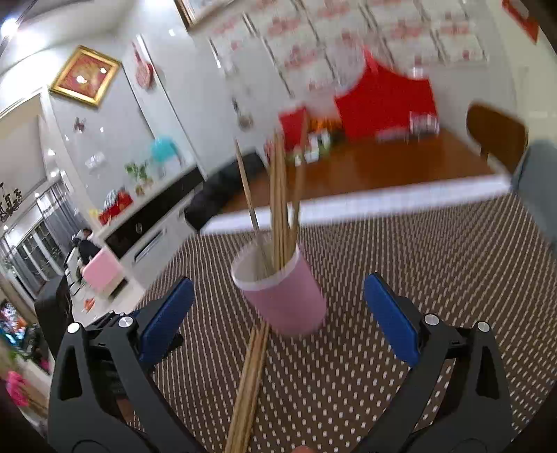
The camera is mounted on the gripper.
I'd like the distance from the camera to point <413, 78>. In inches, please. 21.8 inches
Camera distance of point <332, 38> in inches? 28.3 inches
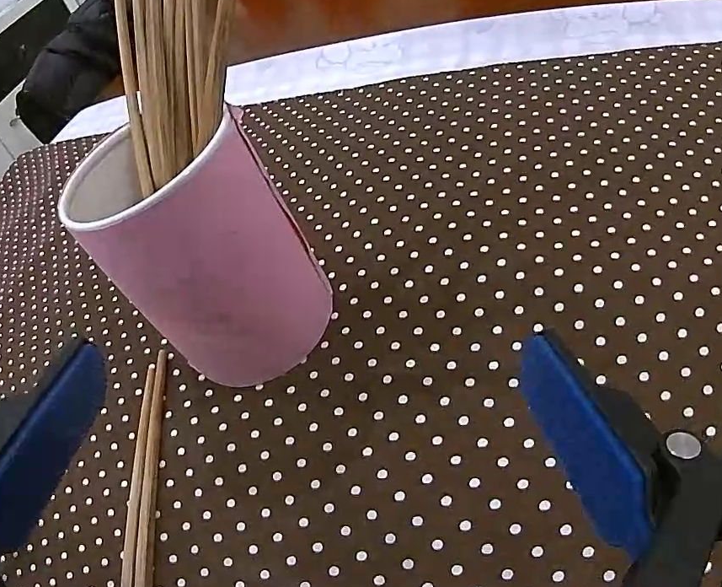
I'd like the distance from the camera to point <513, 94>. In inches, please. 11.8 inches
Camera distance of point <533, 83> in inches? 11.9 inches
